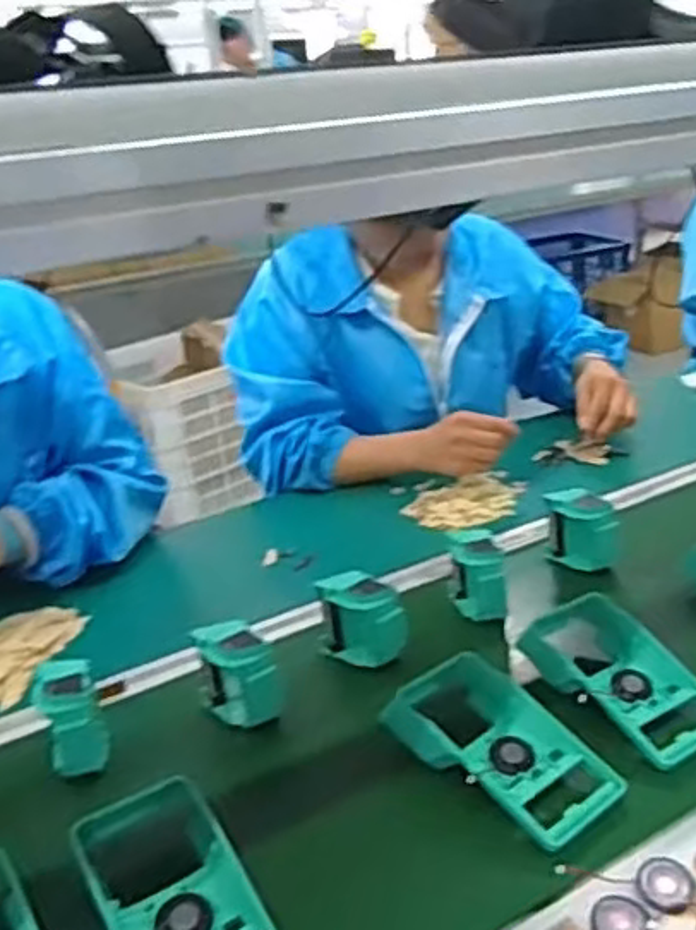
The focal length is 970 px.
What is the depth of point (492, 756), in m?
0.694
